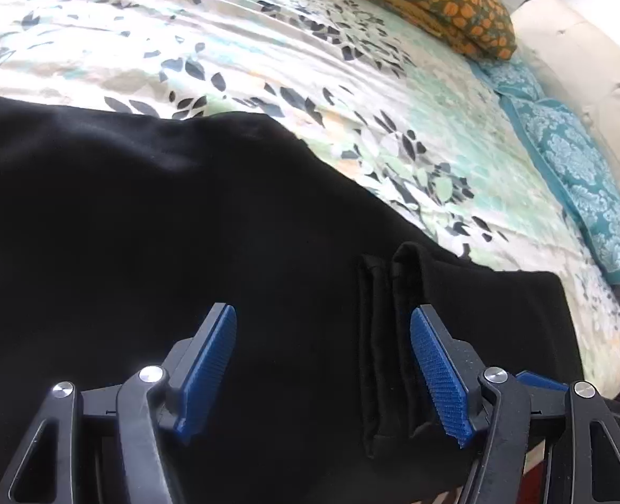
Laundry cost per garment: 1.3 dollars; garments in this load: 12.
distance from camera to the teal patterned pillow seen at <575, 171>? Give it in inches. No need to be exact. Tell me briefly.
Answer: Close to 25 inches.
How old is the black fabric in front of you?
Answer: Can't tell from the photo.
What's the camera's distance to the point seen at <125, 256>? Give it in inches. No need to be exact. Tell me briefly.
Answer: Somewhere near 6 inches.
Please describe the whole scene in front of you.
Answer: Black fabric is spread over a pale bedspread printed with leaves, with part of it folded at the right. Teal patterned bedding and an orange-patterned item lie farther back near the top right. My two gripper fingers, with blue ridged pads, are at the bottom of the view.
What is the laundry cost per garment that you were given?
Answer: 1.3 dollars
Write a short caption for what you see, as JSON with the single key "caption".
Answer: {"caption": "A gripper with blue pads over black fabric on a leaf-patterned bedspread"}
